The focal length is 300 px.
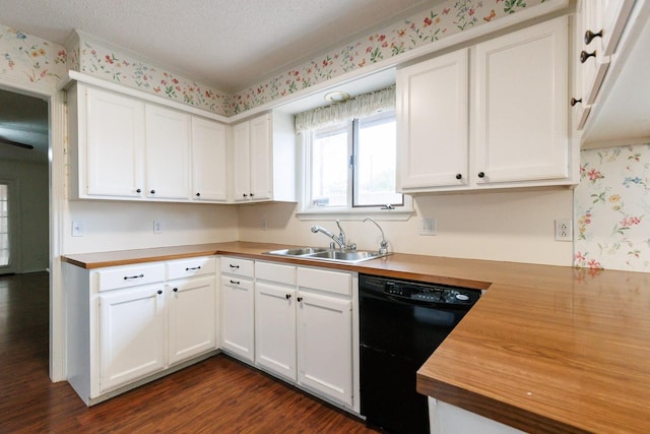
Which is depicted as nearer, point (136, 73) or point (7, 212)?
point (136, 73)

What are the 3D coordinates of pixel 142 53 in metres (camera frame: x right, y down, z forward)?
(-1.46, -1.31, 2.42)

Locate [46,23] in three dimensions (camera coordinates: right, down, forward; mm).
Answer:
(-1837, -1271, 1993)

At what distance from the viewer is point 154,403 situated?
188cm

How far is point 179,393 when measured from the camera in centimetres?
198

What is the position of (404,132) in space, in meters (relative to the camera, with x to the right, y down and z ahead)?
(0.48, -0.51, 1.83)

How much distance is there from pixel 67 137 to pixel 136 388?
6.03 feet

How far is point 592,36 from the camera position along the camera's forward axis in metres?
0.89

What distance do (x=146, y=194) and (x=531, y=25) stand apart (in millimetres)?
2672

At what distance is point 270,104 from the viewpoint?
2.56 metres

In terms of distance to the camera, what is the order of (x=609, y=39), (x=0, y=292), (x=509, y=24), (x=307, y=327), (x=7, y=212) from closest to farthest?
1. (x=609, y=39)
2. (x=509, y=24)
3. (x=307, y=327)
4. (x=0, y=292)
5. (x=7, y=212)

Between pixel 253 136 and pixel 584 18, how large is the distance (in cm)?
231

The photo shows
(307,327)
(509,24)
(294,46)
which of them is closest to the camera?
(509,24)

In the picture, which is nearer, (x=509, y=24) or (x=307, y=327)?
(x=509, y=24)

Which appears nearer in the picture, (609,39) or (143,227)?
(609,39)

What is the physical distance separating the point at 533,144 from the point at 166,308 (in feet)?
8.06

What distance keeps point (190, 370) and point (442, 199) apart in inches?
86.9

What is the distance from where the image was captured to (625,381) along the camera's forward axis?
48cm

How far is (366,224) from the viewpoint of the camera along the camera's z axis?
233 cm

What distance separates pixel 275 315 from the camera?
2.07 m

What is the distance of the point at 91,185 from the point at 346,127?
193cm

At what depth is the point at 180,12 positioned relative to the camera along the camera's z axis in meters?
1.94

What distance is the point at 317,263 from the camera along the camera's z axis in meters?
1.83
